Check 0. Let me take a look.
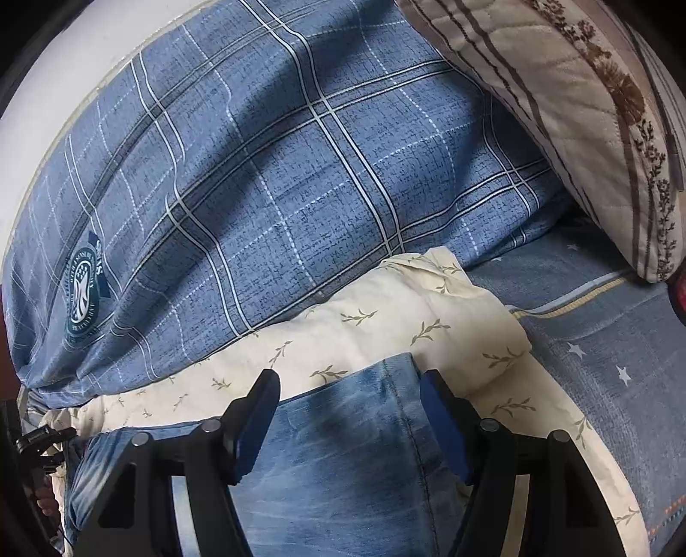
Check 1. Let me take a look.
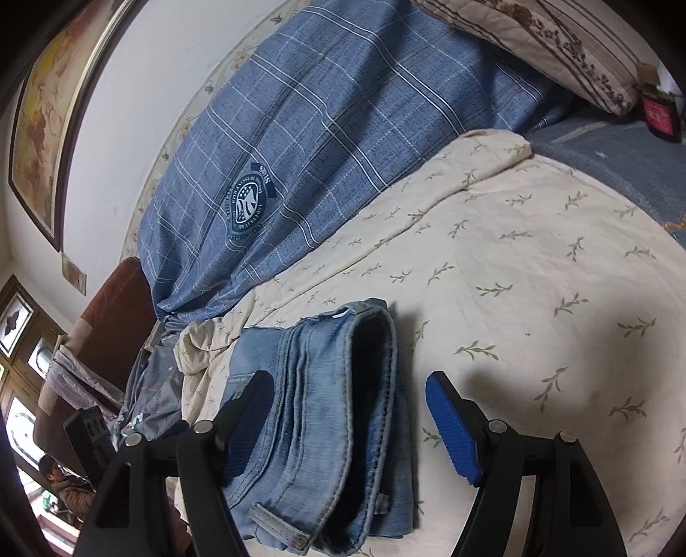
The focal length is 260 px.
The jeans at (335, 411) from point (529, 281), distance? about 0.154 m
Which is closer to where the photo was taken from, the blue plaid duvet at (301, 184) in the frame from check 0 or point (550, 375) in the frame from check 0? point (550, 375) in the frame from check 0
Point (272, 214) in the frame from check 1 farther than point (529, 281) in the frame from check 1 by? about 0.323 m
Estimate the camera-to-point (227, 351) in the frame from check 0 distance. about 0.228 m
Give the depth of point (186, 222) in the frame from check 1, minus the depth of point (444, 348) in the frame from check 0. 0.410 m
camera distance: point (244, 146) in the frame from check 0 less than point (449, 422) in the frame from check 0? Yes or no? no
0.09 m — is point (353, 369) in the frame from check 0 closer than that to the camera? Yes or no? no
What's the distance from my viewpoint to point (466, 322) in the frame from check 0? about 0.148 m
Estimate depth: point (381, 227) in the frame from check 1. about 0.326 m
